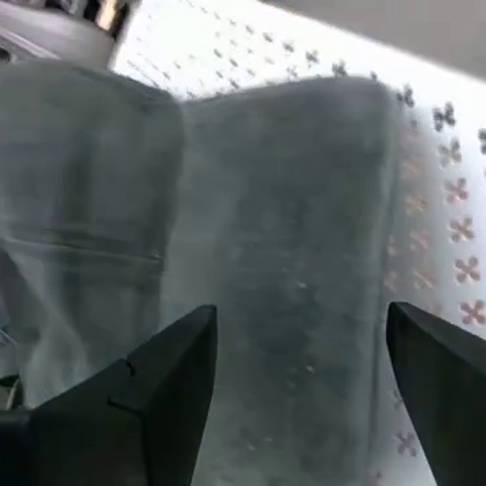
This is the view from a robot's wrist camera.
How far is the hat at 228,243 from where the fingertips are? Reply in plain English.
=> The gap is 0.050 metres.
